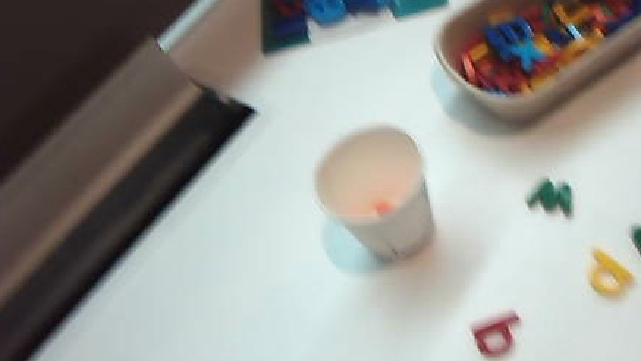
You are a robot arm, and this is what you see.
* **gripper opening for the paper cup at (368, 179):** 7cm
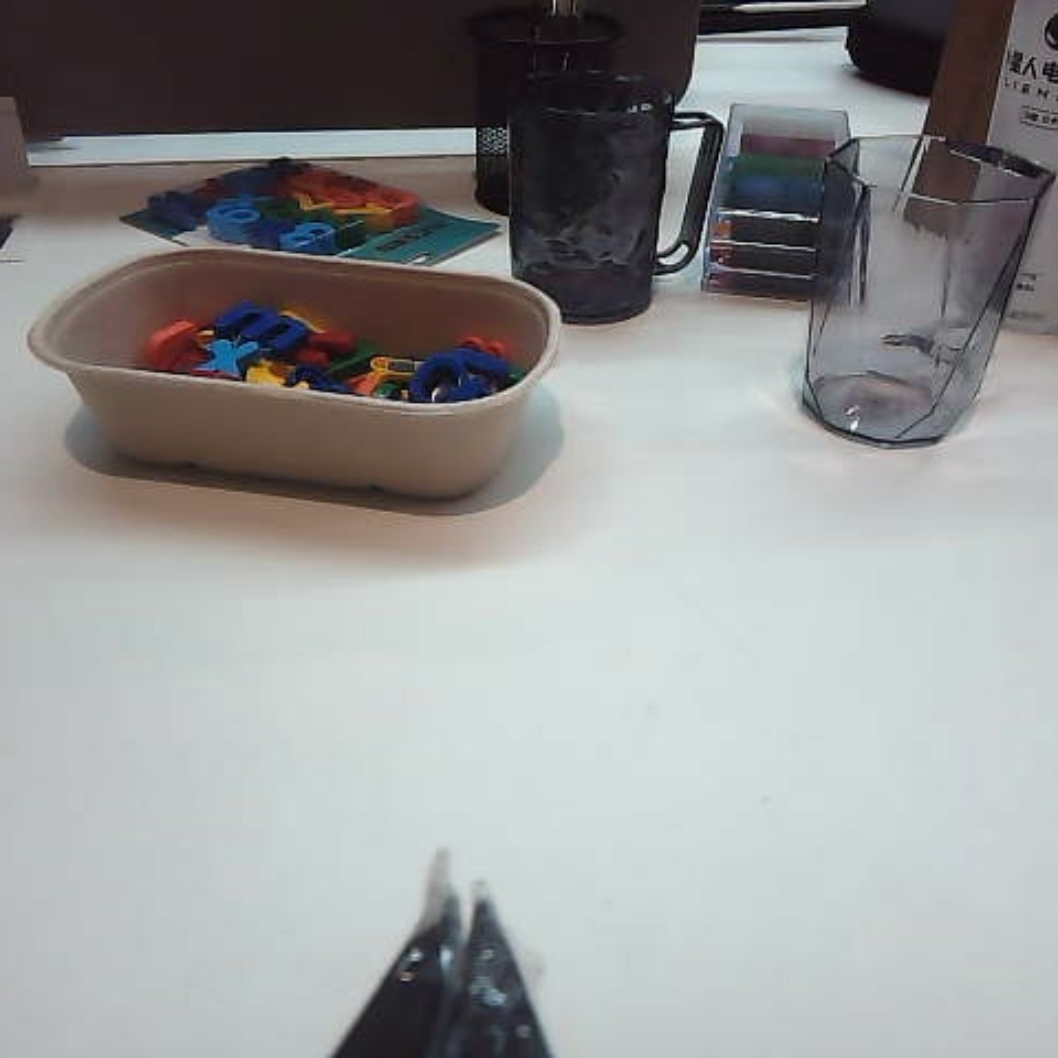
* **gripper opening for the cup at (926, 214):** 7cm
